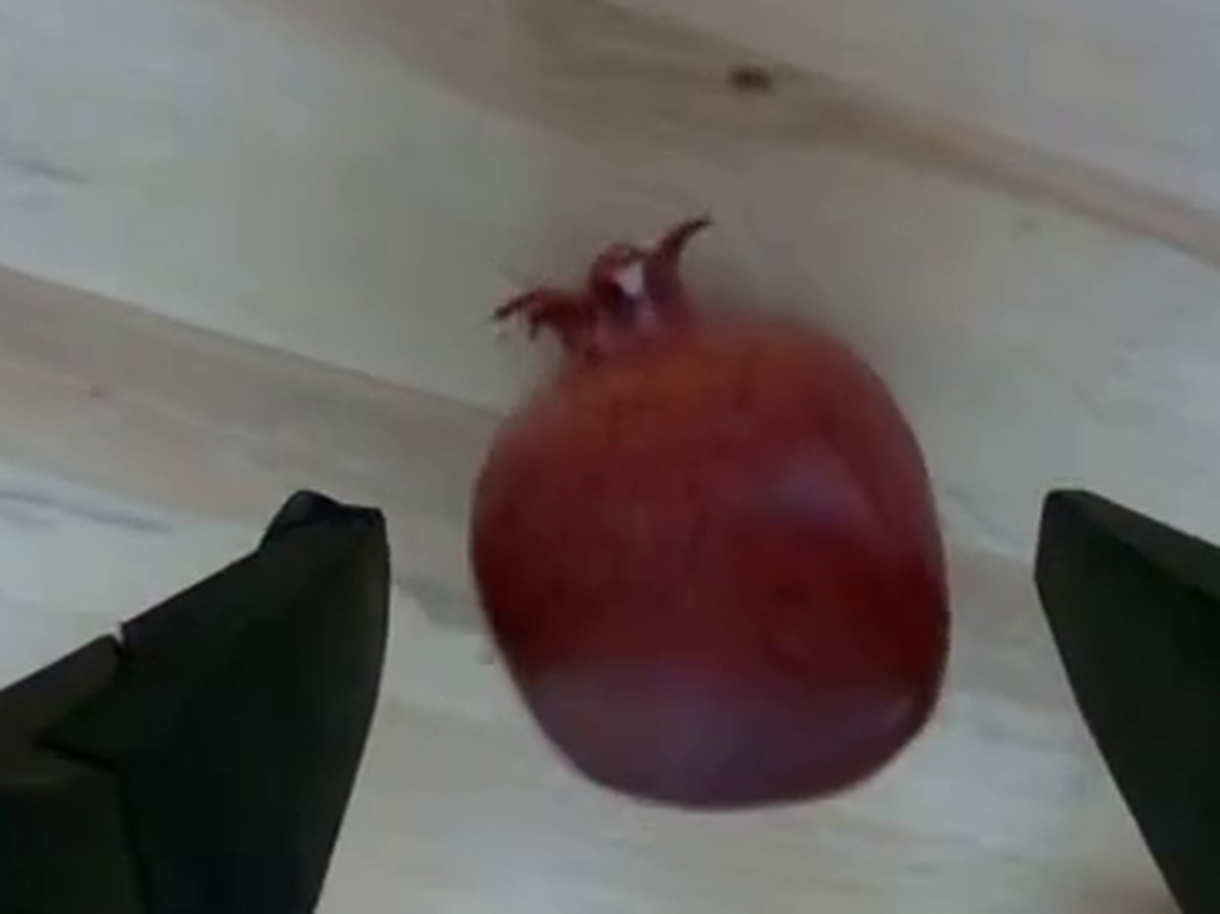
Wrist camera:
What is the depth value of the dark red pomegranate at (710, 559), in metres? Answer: It's about 0.095 metres away.
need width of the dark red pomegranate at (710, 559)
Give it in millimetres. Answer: 45 millimetres
